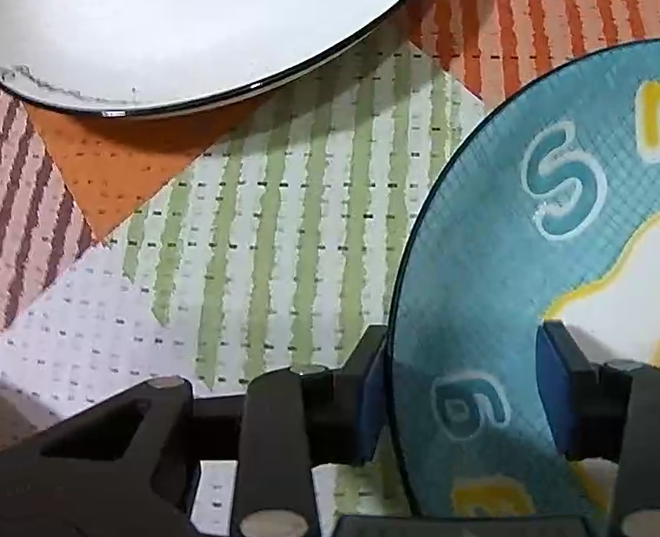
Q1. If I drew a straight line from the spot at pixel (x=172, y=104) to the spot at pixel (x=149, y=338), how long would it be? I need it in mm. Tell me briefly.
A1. Best guess: 69 mm.

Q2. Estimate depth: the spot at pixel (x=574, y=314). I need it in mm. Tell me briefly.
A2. It's about 173 mm away.

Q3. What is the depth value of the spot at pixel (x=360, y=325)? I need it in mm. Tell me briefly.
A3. The camera is 185 mm from the spot at pixel (x=360, y=325).

